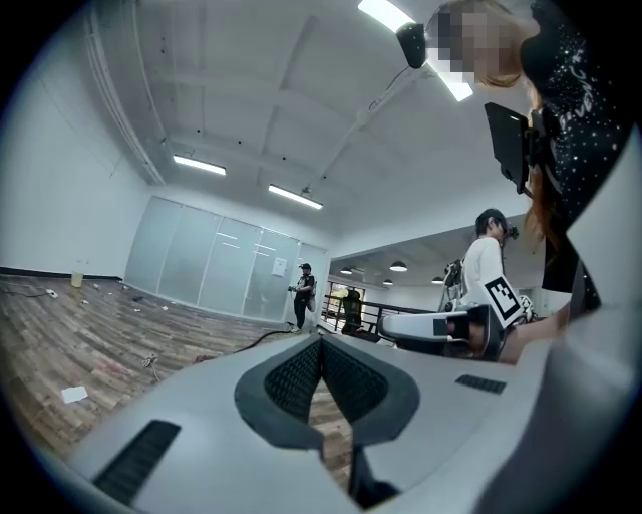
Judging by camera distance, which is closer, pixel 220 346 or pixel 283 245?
pixel 220 346

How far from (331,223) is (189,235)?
4.24 m

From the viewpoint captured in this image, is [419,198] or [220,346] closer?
[220,346]

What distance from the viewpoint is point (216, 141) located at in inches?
106.10

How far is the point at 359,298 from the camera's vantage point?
2753 mm

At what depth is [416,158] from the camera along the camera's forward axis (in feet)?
8.33

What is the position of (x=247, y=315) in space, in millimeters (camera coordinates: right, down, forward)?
(-1949, 1538, 3621)

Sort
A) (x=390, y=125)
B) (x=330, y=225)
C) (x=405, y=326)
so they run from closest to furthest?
(x=405, y=326), (x=390, y=125), (x=330, y=225)

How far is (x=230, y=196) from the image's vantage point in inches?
147.31

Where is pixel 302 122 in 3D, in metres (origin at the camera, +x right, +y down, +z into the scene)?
(-0.358, -2.571, 2.320)

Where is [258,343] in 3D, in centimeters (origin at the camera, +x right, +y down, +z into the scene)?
(-106.1, 146.0, 225.0)

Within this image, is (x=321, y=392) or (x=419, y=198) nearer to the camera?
(x=321, y=392)

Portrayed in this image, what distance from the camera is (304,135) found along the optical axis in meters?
2.58

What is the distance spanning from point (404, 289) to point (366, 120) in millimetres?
7074

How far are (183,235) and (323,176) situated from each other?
398.1 cm

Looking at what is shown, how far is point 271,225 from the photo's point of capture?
4.19 meters

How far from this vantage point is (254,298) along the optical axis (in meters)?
3.76

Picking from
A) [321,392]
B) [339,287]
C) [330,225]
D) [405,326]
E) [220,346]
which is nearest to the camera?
[405,326]

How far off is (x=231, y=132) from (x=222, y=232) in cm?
246.6

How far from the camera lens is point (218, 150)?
2.76 meters

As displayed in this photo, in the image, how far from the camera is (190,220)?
10.505 ft

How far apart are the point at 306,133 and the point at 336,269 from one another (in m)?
4.91

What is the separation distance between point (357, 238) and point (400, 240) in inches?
54.98
